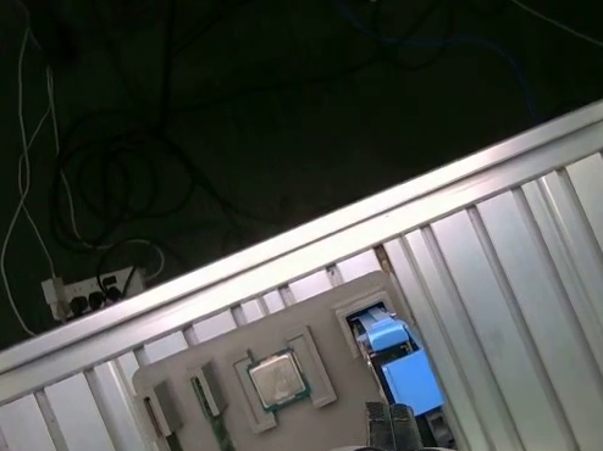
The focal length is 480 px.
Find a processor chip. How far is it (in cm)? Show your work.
Location: (277, 378)
Opposite edges: (268, 359), (288, 402)
Apparent span = sqrt((288 - 268)^2 + (402 - 359)^2) = 47 px
True span ≈ 3.5 cm
Depth = focal length * true span / apparent span = 480 * 3.5 / 47 = 35.7 cm
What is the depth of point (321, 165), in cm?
120.1
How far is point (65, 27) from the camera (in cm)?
119.1
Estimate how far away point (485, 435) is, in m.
0.37
